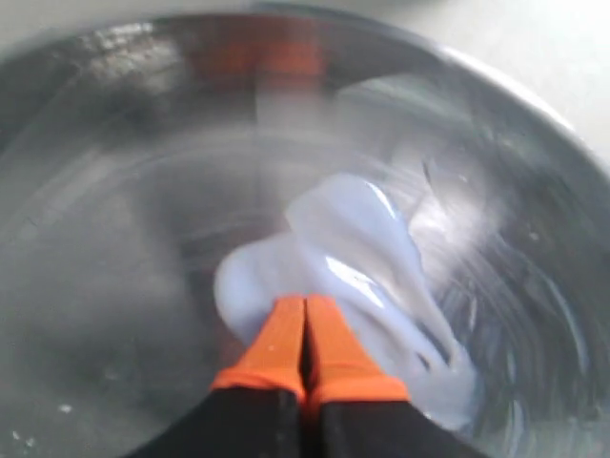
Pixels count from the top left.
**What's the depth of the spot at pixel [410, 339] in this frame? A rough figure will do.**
About 13 cm from the camera.

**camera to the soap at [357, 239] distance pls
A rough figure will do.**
The soap at [357, 239] sits about 12 cm away.

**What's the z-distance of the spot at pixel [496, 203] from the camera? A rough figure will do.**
Maybe 13 cm.

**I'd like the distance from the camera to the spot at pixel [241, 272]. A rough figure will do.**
About 12 cm from the camera.

